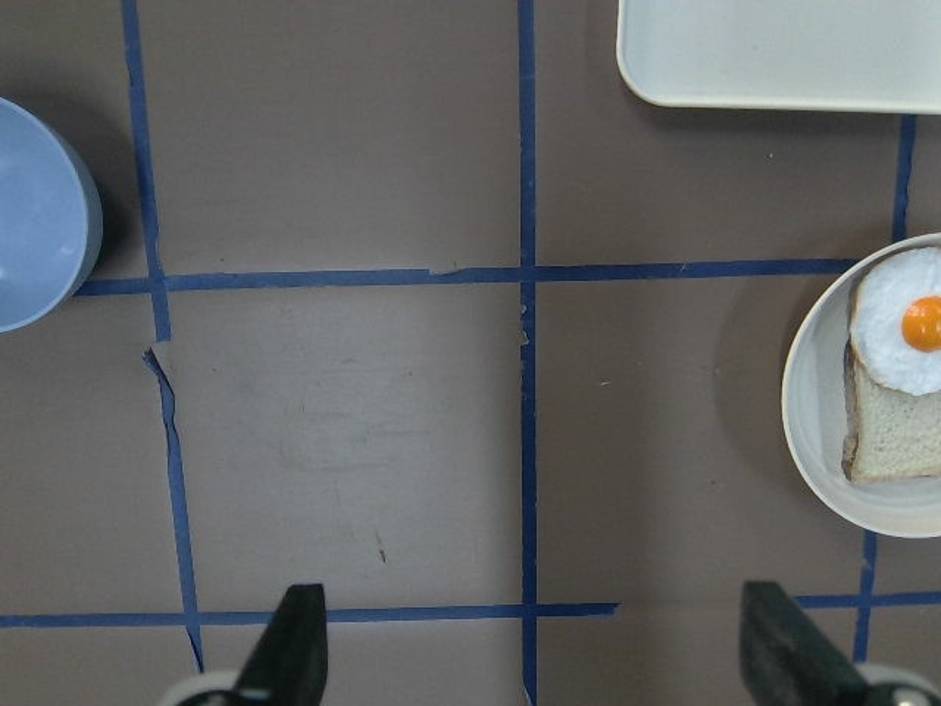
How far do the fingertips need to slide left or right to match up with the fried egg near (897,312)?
Right 249 millimetres

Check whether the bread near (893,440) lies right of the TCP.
Yep

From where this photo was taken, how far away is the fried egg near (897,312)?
424 millimetres

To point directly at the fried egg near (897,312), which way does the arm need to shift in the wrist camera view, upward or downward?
Up

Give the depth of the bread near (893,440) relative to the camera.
449 millimetres

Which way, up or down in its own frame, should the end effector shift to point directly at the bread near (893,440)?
Down

